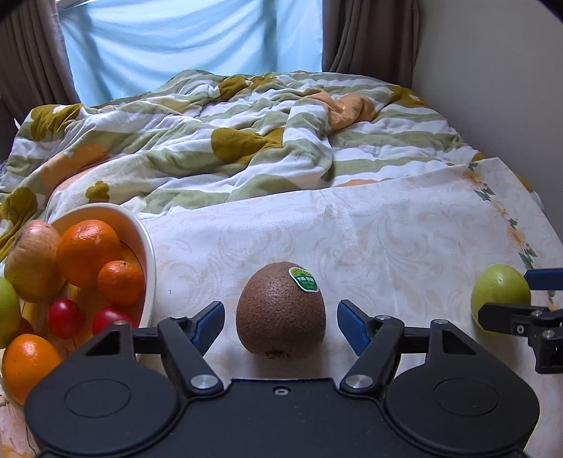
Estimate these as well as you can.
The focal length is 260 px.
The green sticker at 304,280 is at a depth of 14 centimetres.
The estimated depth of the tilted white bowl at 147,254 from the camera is 16 centimetres.
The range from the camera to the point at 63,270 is 15 centimetres.
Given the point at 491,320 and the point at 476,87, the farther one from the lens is the point at 476,87.
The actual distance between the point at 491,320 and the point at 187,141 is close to 63 centimetres.
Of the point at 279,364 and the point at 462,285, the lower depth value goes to the point at 279,364.
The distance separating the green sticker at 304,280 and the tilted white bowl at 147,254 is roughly 10 centimetres.
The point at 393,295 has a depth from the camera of 18 centimetres.
